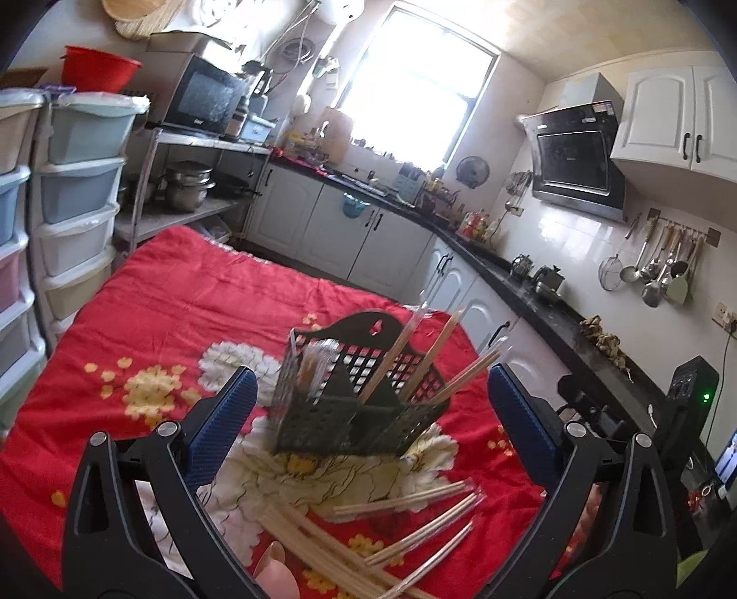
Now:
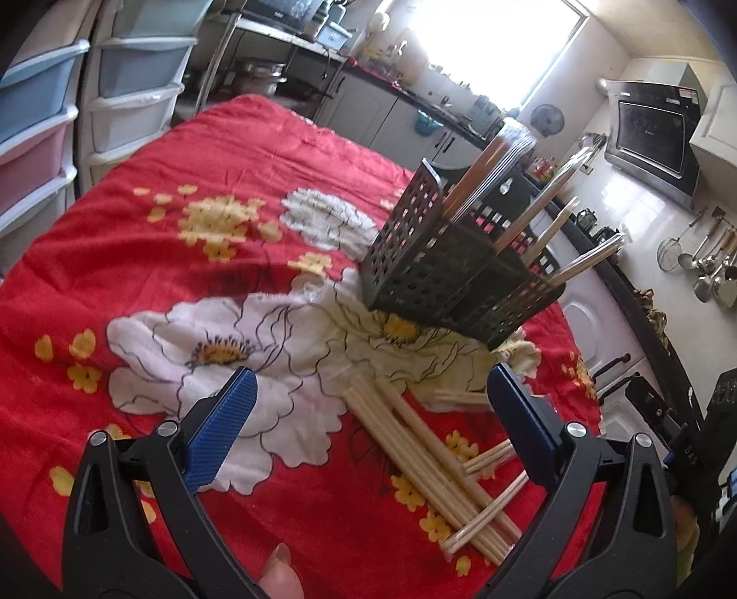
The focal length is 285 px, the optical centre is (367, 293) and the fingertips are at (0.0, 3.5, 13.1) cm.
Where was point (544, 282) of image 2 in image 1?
[424, 405]
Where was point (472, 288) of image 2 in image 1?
[354, 425]
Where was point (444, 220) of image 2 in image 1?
[303, 394]
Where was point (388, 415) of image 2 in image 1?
[295, 531]
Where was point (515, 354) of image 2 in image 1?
[424, 454]
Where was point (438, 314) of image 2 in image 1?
[336, 443]
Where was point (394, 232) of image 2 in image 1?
[280, 393]
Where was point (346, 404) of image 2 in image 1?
[262, 526]
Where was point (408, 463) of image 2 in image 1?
[315, 562]
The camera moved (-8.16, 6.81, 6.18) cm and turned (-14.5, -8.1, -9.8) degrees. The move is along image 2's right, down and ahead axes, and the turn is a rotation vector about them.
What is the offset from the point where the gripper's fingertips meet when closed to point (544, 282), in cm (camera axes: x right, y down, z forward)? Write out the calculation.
Match in image 1: (424, 405)
Lens distortion: too large to triangulate
Depth by eye ≈ 23.4 cm
Right of the camera ≈ 16.8 cm
Down from the camera ≈ -1.1 cm
From the fingertips = (right, down, depth) − fingertips = (16.8, -1.1, 23.4) − (0.0, 3.5, 13.1) = (16.8, -4.6, 10.3) cm
Between the fingers? no
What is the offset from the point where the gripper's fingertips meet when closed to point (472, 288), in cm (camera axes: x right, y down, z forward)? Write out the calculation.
Match in image 1: (354, 425)
Lens distortion: too large to triangulate
Depth by eye ≈ 23.6 cm
Right of the camera ≈ 9.1 cm
Down from the camera ≈ -0.5 cm
From the fingertips = (right, down, depth) − fingertips = (9.1, -0.5, 23.6) − (0.0, 3.5, 13.1) = (9.1, -4.0, 10.5) cm
Between the fingers? no
